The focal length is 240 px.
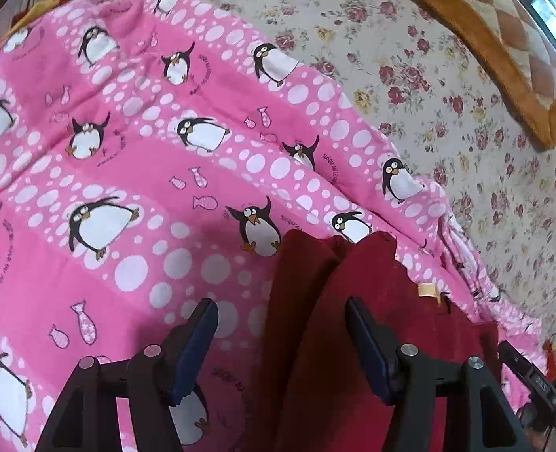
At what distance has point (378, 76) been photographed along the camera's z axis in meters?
0.242

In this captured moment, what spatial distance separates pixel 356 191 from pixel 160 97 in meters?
0.245

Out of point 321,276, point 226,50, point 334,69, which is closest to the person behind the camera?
point 321,276

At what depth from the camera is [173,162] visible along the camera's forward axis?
0.191 metres

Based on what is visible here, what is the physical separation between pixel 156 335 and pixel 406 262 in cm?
27.9

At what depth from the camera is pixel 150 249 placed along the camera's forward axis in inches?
5.44

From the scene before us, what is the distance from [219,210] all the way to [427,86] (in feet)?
0.971

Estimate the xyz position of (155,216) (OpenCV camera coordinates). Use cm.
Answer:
(-8.4, -0.7, 15.3)

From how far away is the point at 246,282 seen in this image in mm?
160

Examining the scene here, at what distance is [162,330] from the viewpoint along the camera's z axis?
0.117m

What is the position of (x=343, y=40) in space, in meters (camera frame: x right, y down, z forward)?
(0.080, -0.237, 0.235)

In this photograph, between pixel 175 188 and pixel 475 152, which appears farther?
pixel 475 152

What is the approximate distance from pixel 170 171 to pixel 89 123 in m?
0.113

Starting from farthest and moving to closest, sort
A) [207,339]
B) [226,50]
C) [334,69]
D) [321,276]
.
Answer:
1. [334,69]
2. [226,50]
3. [321,276]
4. [207,339]

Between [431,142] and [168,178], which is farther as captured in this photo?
[431,142]

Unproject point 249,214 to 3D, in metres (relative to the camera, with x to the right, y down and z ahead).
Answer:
(-0.023, -0.010, 0.198)

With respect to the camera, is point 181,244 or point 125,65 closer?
point 181,244

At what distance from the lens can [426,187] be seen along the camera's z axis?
235 millimetres

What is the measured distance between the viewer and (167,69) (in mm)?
225

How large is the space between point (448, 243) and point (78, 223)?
0.398m

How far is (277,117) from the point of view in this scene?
0.814ft

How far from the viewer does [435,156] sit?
0.855 ft

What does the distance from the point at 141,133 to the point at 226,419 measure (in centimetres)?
24.8
